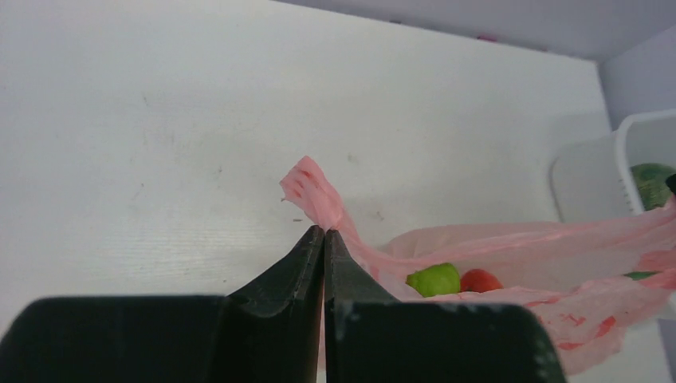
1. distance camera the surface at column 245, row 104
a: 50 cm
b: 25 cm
a
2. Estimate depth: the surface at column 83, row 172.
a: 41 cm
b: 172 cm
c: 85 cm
a
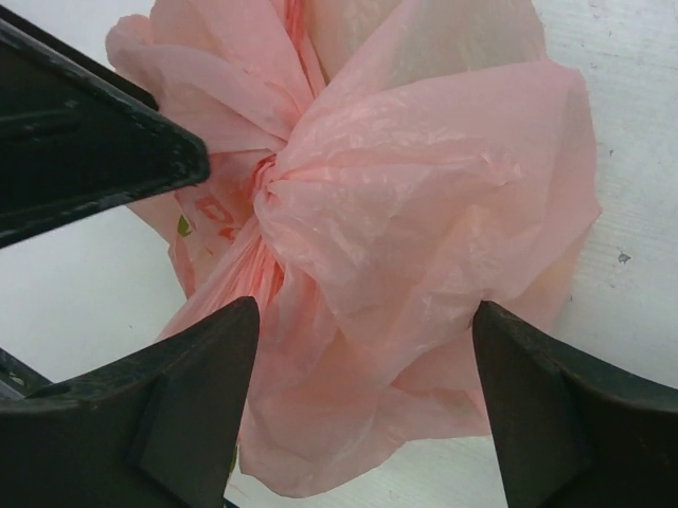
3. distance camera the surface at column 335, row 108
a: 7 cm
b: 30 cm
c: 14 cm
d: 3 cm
c
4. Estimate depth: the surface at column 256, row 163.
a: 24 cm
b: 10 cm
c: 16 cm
c
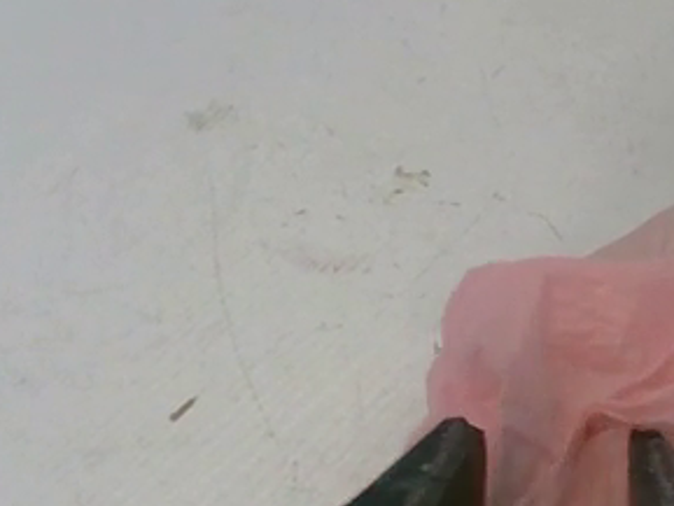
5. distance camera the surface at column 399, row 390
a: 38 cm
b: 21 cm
a
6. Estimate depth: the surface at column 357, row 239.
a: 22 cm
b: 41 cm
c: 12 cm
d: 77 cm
b
